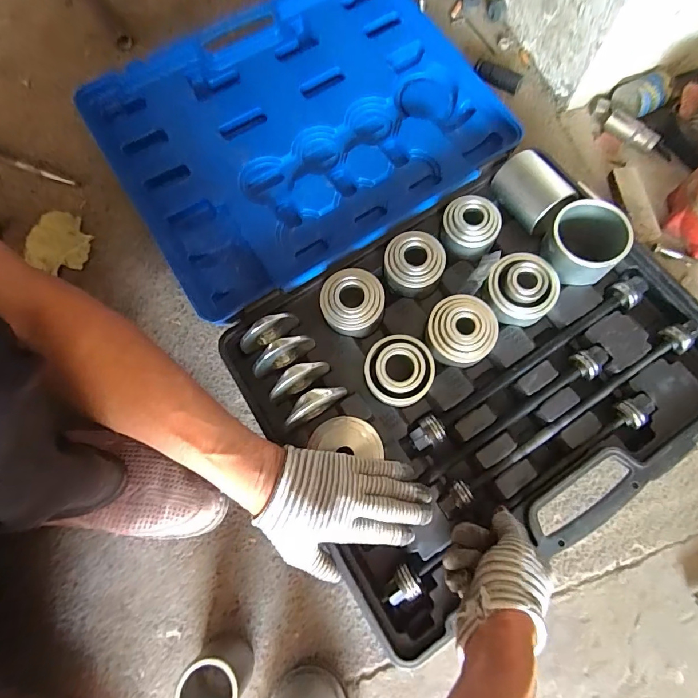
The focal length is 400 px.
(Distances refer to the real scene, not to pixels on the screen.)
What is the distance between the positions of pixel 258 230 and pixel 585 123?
0.524 m

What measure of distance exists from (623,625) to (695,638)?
74 millimetres

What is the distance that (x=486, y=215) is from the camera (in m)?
0.469

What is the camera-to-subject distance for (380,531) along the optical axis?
0.406m

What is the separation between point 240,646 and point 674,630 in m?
0.458

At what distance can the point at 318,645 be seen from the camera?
17.68 inches

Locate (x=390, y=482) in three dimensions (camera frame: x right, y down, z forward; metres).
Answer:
(0.045, 0.135, 0.422)

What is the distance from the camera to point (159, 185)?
55.2 centimetres

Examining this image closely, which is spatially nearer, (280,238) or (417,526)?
(417,526)

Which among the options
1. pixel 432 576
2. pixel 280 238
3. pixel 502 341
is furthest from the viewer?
pixel 280 238

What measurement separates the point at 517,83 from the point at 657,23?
0.182m

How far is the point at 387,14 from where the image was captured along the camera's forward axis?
23.43 inches

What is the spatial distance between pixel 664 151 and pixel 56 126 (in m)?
0.913

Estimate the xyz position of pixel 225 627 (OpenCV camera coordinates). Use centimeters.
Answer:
(-12.9, 29.4, 46.1)

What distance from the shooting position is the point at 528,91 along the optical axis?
0.620 metres

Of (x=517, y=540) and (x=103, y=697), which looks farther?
(x=103, y=697)

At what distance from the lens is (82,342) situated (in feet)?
1.055

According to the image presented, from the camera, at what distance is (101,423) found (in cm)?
34.7

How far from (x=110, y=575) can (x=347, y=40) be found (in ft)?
2.540

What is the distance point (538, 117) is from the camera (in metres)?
0.604

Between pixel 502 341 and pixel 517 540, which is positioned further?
pixel 502 341

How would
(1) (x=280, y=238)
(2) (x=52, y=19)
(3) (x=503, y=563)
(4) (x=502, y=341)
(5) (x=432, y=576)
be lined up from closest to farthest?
(3) (x=503, y=563)
(5) (x=432, y=576)
(4) (x=502, y=341)
(1) (x=280, y=238)
(2) (x=52, y=19)

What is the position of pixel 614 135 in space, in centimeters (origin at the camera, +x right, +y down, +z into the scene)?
(40.5, -32.6, 57.0)
